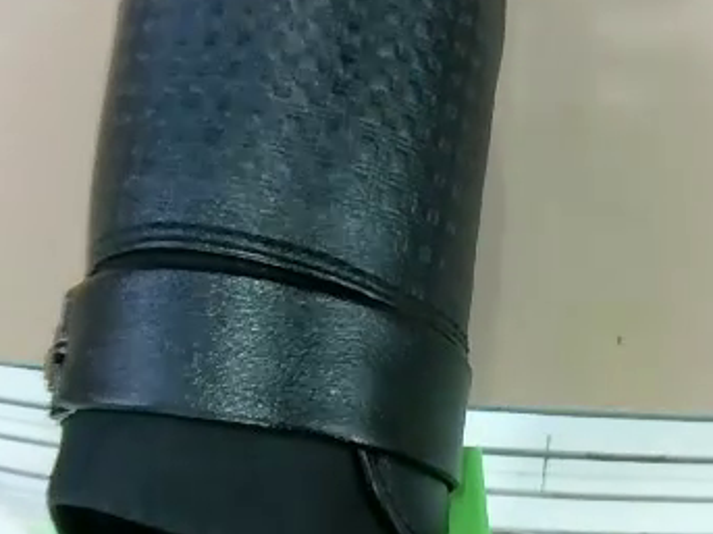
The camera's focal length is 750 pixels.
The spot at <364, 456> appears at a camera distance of 97 millimetres.
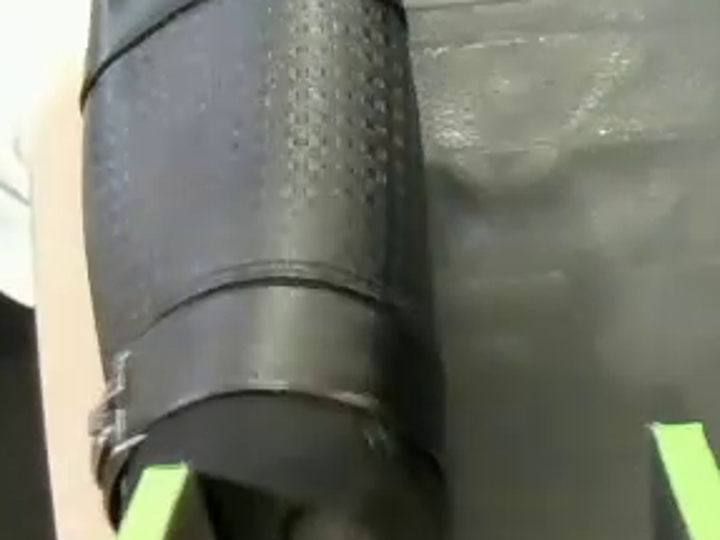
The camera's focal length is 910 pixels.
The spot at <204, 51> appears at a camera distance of 197 millimetres.
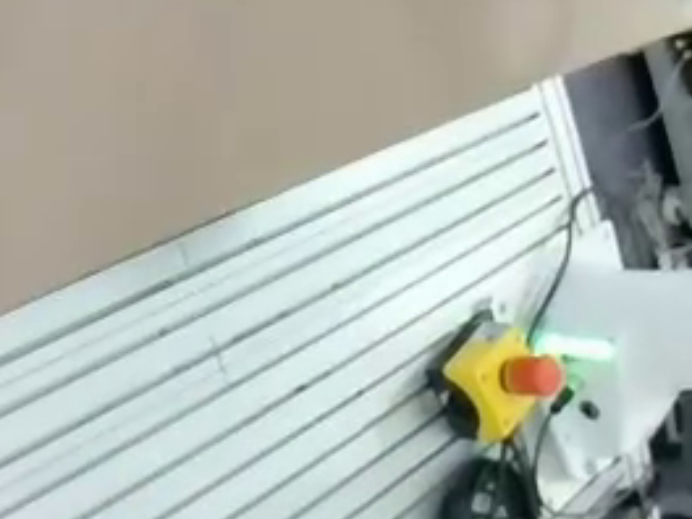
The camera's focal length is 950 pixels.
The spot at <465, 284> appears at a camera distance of 882 millimetres.
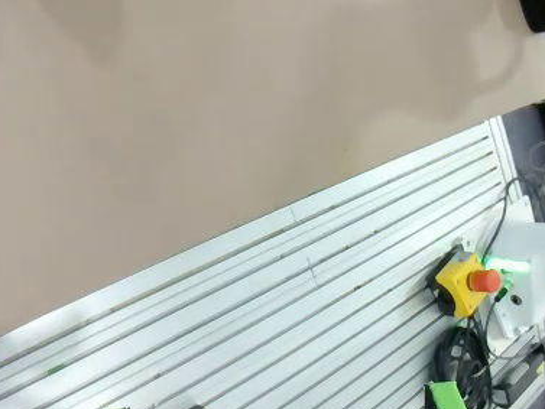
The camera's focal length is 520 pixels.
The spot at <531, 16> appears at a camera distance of 795 millimetres.
